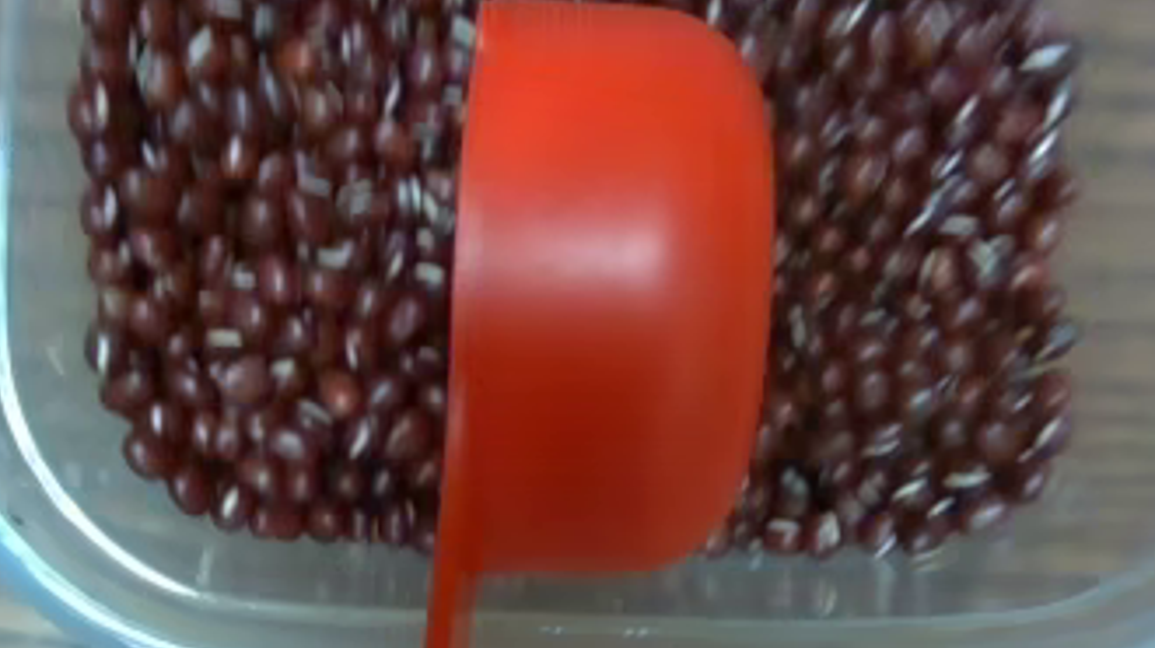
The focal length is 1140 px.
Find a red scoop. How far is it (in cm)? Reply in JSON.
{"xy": [610, 264], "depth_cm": 9.9}
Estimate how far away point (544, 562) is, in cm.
10.8
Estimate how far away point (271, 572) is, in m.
0.174
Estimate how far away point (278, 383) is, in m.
0.151
